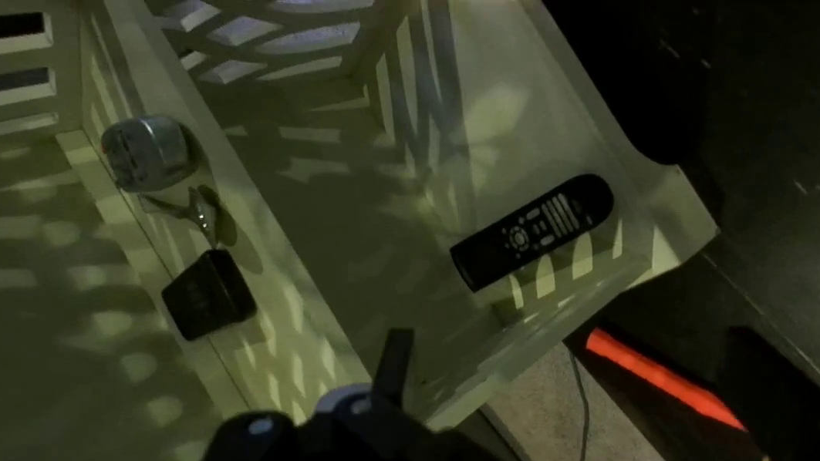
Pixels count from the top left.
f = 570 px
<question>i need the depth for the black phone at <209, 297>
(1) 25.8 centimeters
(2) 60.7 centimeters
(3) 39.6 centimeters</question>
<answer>3</answer>
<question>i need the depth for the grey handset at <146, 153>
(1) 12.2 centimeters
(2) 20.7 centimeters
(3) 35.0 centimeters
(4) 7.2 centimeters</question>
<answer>3</answer>
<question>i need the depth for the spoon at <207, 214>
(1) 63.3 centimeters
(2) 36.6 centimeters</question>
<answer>2</answer>
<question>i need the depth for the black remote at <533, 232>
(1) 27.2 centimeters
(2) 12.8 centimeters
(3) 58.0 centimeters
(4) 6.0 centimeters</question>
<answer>3</answer>
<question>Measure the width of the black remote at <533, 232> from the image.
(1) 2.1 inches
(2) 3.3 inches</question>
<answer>1</answer>
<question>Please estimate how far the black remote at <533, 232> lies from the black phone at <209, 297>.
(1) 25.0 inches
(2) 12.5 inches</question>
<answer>2</answer>
